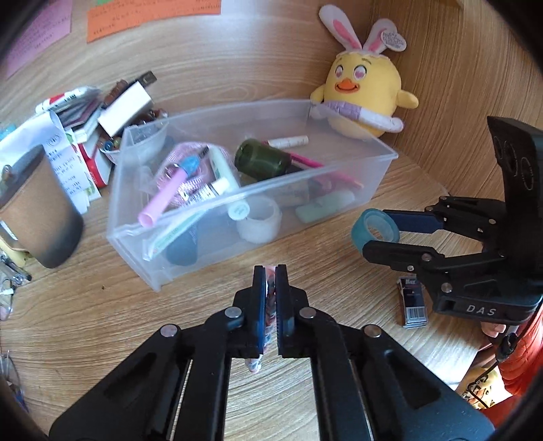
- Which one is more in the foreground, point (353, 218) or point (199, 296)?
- Point (199, 296)
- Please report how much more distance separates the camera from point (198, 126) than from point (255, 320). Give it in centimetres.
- 14.7 centimeters
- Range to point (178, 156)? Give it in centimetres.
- 18.3 centimeters
